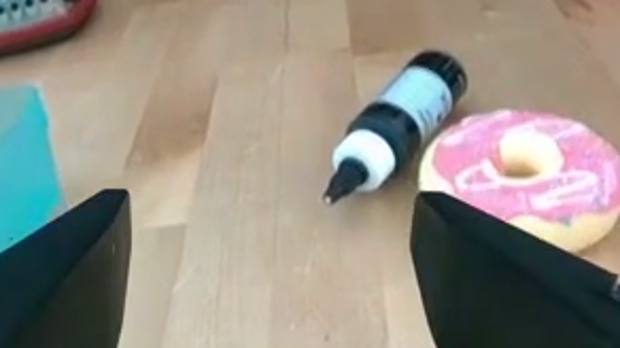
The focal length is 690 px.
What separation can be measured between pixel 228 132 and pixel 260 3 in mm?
203

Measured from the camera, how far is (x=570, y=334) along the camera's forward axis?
73 mm

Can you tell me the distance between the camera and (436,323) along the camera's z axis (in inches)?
4.07

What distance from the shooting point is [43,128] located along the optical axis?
36.6 centimetres

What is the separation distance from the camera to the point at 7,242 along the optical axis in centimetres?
33.4

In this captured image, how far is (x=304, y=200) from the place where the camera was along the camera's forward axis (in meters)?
0.366

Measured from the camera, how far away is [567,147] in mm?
323

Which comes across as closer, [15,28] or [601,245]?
[601,245]

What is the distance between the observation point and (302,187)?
374 millimetres

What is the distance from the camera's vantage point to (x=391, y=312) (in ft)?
0.989

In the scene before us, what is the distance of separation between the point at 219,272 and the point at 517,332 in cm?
25.7

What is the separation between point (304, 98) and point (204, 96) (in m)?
0.072

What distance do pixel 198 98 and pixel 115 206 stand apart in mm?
379

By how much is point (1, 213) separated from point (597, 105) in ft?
1.059

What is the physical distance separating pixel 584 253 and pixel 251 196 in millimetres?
160

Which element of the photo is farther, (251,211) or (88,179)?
(88,179)

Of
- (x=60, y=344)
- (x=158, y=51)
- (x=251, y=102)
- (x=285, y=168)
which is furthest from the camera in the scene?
(x=158, y=51)

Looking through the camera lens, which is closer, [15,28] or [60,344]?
[60,344]

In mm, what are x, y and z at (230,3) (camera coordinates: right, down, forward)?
(-72, -152, 598)

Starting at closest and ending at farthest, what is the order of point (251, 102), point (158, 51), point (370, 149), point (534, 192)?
point (534, 192) → point (370, 149) → point (251, 102) → point (158, 51)

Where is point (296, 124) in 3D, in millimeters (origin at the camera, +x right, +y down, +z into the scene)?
(-10, -31, 425)

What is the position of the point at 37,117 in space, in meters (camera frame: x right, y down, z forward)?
(-0.149, -0.030, 0.357)

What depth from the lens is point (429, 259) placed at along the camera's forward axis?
0.104 meters
